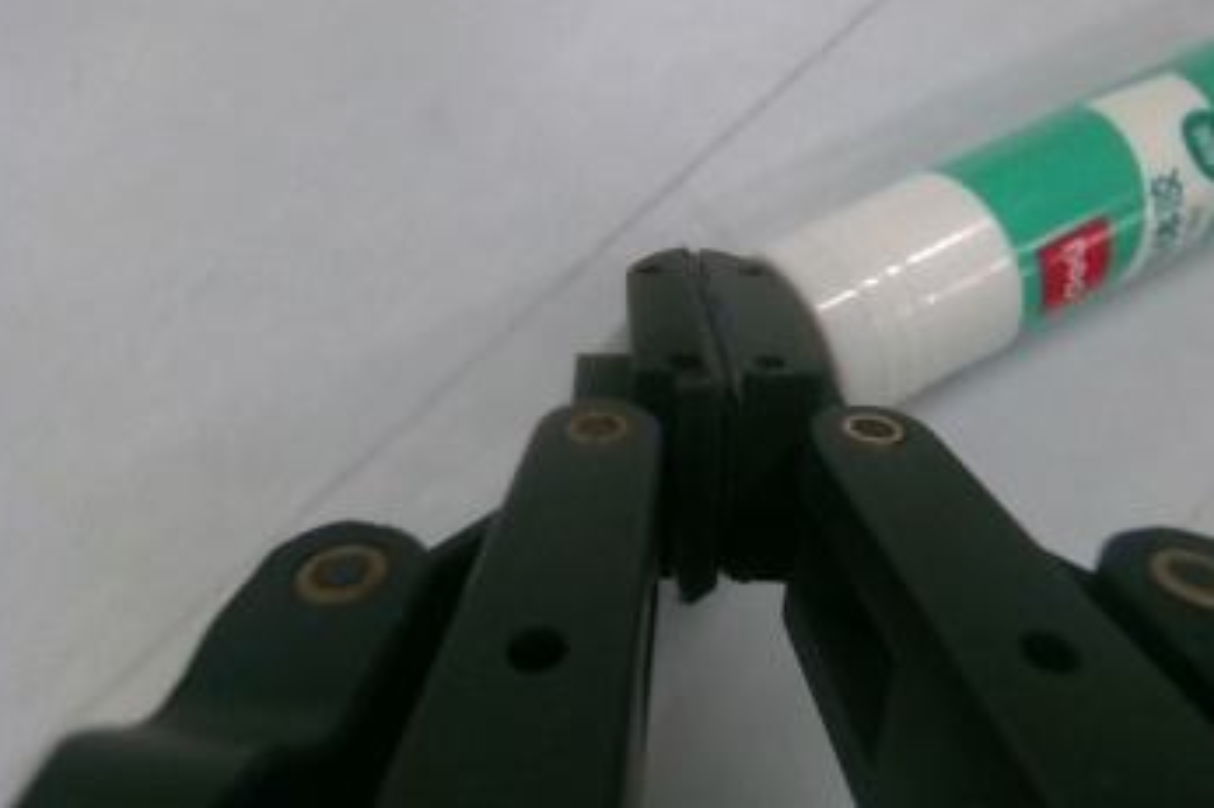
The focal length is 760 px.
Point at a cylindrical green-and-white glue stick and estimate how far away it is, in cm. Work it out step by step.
Location: (1107, 215)
Edge pixels: (1048, 118), (1129, 280)
Span in pixels = √((1129 - 1048)² + (280 - 118)²) = 181 px
Real span ≈ 2.7 cm
Depth = focal length × real span / span in pixels = 760 × 2.7 / 181 = 11.3 cm
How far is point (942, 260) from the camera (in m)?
0.102
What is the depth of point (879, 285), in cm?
9.6
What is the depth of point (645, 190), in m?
0.109
